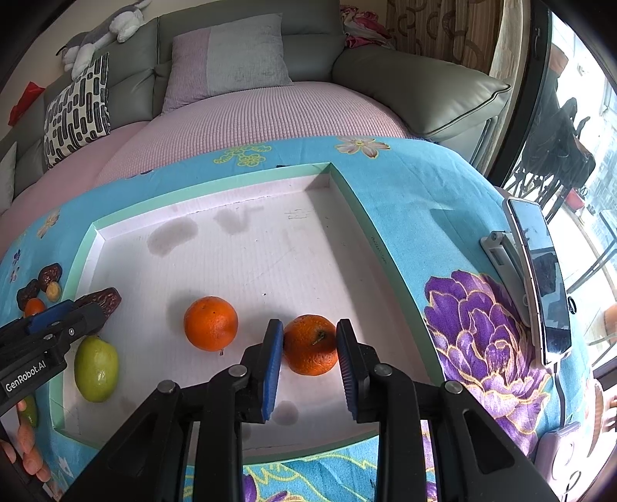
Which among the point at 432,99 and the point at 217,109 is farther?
the point at 217,109

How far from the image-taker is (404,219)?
0.211m

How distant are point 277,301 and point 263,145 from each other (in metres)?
0.245

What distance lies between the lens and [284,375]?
0.135 meters

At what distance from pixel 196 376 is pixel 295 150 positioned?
0.287 m

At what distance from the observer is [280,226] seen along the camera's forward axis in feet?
0.682

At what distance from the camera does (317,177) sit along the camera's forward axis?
0.231m

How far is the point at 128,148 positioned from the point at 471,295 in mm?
652

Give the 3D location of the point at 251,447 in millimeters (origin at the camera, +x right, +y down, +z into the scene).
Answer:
(-34, 109, 108)

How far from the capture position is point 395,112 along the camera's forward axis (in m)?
0.417

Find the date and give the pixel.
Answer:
(102, 301)

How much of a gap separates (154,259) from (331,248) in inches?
6.41

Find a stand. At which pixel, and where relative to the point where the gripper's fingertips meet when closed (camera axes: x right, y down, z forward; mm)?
[508, 262], offset (205, -39, 48)

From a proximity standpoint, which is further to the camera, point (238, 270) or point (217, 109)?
point (217, 109)

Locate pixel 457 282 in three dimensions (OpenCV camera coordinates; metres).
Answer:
(0.124, 0.014, 0.167)

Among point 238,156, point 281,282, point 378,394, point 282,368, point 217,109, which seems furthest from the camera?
point 217,109

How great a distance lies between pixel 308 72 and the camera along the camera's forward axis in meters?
0.630

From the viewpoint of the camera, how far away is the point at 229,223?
8.38 inches

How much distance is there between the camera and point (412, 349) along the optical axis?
0.441 feet
